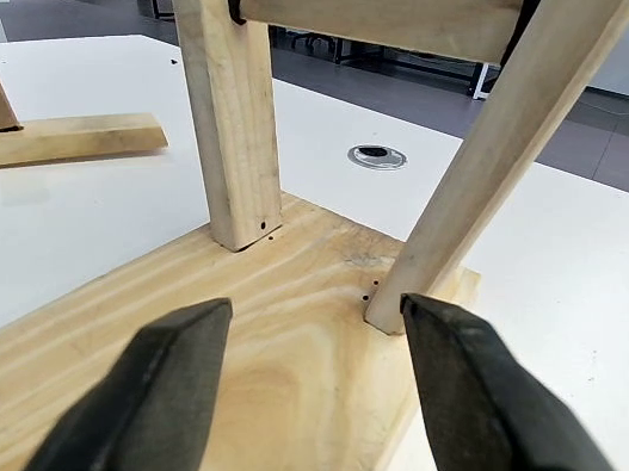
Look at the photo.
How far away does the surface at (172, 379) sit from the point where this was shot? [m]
approx. 0.064 meters
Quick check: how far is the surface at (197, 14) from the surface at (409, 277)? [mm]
approx. 129 millimeters
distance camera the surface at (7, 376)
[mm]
approx. 139 millimeters
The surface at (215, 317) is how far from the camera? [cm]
approx. 8.9 centimeters
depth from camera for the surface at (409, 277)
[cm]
approx. 14.0 centimeters
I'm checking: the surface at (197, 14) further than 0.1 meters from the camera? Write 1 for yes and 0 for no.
1
